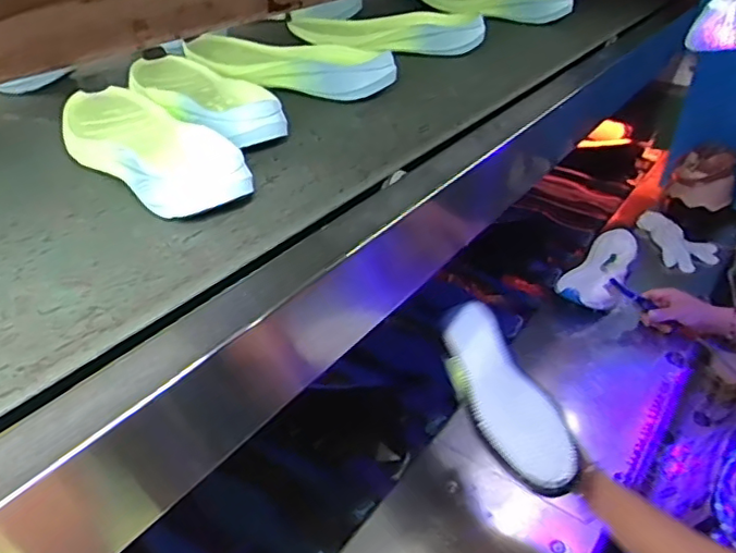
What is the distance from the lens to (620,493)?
2.247 ft

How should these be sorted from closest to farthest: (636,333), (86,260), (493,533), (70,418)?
(70,418) < (86,260) < (493,533) < (636,333)

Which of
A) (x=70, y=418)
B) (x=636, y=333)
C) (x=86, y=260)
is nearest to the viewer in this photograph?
(x=70, y=418)

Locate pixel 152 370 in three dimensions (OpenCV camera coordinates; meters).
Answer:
(-0.126, 0.055, 0.372)

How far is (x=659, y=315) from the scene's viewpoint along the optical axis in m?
1.075

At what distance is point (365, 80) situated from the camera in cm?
75.5

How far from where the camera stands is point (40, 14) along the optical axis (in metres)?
0.126

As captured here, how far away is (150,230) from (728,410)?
3.520 ft

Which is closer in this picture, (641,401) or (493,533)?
(493,533)

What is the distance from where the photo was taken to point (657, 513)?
671 millimetres

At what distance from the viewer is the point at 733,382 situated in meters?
1.204

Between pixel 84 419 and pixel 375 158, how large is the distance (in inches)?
15.53

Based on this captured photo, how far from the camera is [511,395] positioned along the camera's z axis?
679 mm

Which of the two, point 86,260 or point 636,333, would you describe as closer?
point 86,260

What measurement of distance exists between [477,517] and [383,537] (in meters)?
0.125

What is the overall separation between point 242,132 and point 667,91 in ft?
4.073

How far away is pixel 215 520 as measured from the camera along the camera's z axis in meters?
0.845

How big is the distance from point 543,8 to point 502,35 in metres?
0.096

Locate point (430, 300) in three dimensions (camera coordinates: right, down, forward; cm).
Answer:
(12.7, 5.0, 128.6)

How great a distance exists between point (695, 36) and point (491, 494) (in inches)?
23.62

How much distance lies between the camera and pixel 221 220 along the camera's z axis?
523mm

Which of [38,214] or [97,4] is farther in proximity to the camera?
[38,214]

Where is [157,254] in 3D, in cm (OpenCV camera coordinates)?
(-15.8, -1.7, 47.7)
